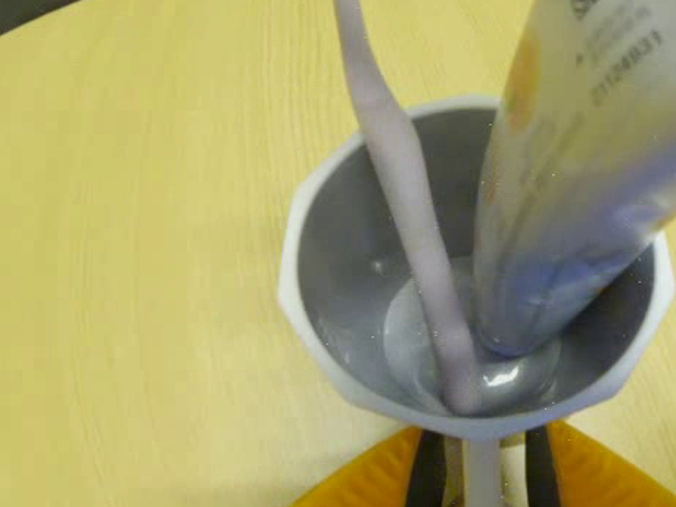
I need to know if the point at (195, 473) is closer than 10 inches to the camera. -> yep
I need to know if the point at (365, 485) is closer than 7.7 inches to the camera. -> yep
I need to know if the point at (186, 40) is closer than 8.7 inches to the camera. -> nope
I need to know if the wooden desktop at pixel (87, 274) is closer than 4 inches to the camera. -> nope
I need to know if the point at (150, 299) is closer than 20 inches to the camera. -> yep
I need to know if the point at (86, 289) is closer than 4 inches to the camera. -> nope
